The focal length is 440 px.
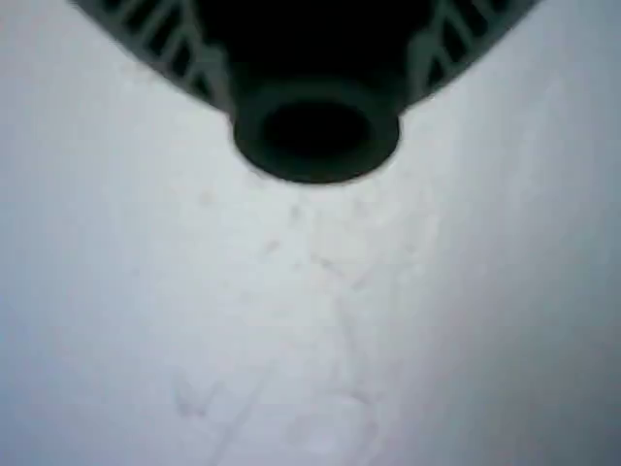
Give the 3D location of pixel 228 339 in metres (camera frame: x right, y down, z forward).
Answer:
(-0.049, 0.056, 0.232)

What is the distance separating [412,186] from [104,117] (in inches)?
6.40

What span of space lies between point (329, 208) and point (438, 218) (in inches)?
2.37

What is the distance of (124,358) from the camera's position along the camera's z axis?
22.7cm

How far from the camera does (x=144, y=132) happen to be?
222mm

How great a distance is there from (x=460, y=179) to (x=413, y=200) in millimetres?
28

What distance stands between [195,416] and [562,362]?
0.21m

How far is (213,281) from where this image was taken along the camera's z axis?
0.752 ft

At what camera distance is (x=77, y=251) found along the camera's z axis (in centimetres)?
22.2

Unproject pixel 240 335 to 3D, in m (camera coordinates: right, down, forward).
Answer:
(-0.043, 0.054, 0.232)

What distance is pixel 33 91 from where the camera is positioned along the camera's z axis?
0.22 m

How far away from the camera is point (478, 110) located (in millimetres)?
239

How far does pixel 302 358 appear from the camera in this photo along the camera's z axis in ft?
0.78

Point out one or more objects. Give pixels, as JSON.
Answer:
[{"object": "sleeve", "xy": [315, 131]}]

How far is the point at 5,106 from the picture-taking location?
0.703ft
